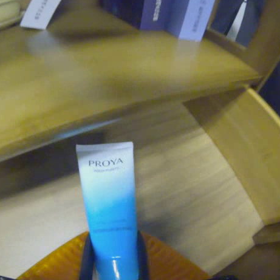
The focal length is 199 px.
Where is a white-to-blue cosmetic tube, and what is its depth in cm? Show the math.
Pixel: (108, 202)
Edges: (86, 215), (136, 212)
Size in pixels = √((136 - 86)² + (215 - 212)²) = 50 px
True size ≈ 3.8 cm
Distance from the camera = focal length · true size / size in pixels = 199 · 3.8 / 50 = 15.1 cm
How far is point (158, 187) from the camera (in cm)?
21.2
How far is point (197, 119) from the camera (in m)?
0.255
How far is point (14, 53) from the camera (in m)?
0.146
